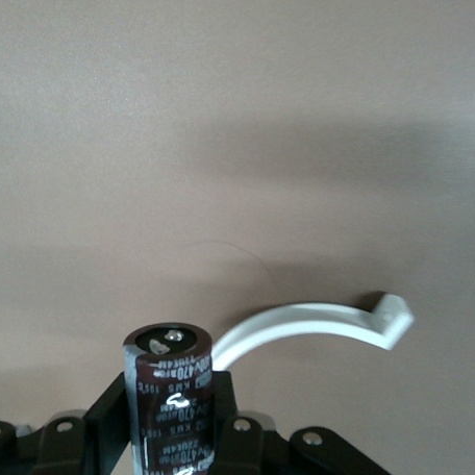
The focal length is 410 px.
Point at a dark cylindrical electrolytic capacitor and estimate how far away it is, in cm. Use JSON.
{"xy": [167, 354], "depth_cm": 12.6}
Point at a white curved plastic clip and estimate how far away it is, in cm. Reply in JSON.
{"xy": [379, 327], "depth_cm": 23.7}
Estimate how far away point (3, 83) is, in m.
0.233
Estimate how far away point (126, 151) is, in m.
0.239
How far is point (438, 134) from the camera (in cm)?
22.1
